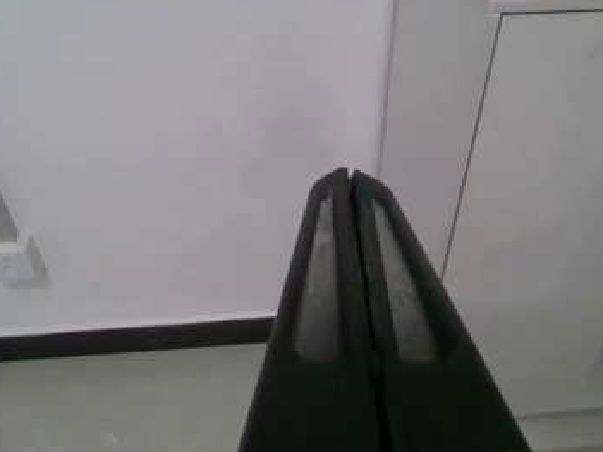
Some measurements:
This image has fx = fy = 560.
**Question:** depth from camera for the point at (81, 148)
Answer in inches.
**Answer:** 28 inches

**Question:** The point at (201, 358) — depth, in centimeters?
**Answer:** 99 centimeters

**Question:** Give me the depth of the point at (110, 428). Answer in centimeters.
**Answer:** 91 centimeters

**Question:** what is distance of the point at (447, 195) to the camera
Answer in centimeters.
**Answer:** 50 centimeters

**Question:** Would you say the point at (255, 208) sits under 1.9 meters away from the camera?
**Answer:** yes

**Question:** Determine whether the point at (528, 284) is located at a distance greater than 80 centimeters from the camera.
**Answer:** no

